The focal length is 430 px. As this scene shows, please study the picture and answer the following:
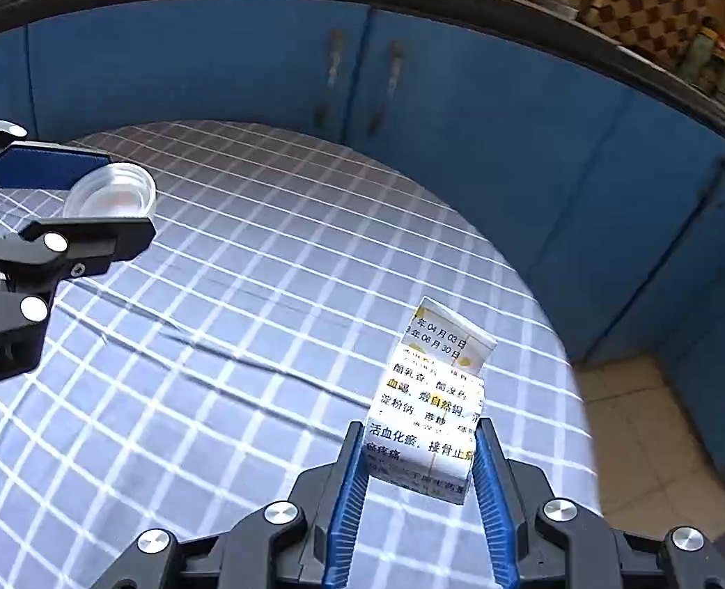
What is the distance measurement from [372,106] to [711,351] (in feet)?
3.796

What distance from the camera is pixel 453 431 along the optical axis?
0.110 metres

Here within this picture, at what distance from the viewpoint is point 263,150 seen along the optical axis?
1.271 feet

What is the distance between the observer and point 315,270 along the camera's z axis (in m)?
0.287

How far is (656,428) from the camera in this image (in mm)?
975

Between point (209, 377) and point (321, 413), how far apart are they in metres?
0.064

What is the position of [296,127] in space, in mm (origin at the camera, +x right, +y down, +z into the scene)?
(-78, -188, 455)

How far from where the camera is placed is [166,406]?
0.200 metres

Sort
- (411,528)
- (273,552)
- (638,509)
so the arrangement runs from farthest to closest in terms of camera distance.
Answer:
(638,509) → (411,528) → (273,552)

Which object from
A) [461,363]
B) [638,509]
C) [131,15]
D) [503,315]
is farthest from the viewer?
[638,509]

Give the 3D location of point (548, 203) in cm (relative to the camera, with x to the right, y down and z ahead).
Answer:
(28.4, -14.6, 61.0)

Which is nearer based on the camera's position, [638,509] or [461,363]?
[461,363]

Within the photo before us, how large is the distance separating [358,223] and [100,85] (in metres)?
0.331

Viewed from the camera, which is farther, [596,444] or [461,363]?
[596,444]

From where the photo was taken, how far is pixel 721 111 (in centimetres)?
51.6

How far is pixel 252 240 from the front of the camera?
0.975ft

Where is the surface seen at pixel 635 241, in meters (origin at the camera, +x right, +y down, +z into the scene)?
(0.533, -0.115, 0.717)

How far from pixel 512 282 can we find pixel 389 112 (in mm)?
263

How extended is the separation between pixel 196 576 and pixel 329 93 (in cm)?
45.8

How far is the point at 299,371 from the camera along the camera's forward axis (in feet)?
0.756

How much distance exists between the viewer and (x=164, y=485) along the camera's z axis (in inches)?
6.76

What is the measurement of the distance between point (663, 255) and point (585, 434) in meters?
0.776

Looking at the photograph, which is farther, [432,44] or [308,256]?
[432,44]
